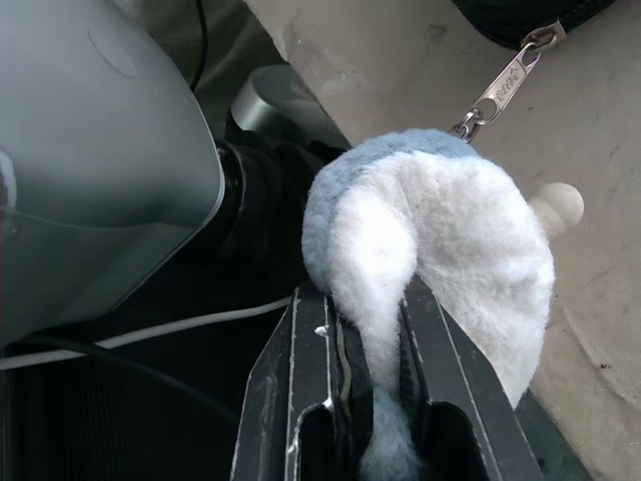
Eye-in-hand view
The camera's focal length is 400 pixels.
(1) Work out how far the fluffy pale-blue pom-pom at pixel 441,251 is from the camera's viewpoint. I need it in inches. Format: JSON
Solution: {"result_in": 3.4}
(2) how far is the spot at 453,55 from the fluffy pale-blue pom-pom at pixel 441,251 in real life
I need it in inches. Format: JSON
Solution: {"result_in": 3.6}
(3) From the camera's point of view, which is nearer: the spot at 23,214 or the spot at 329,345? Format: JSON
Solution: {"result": "spot at 329,345"}
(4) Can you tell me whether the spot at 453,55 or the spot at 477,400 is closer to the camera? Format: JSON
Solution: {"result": "spot at 477,400"}
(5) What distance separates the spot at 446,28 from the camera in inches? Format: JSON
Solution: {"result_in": 5.8}
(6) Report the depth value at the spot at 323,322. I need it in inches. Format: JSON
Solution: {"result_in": 2.8}
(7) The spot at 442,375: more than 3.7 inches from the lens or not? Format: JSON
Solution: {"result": false}
